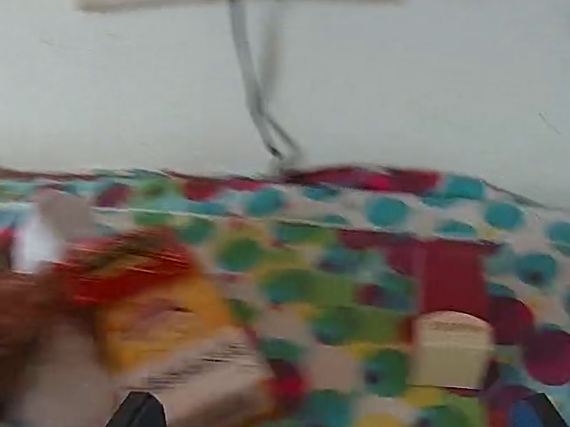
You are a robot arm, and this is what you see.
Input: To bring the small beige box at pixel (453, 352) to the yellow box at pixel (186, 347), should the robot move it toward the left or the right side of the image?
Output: Left.
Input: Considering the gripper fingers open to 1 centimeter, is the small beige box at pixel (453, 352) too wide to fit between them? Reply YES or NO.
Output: YES.
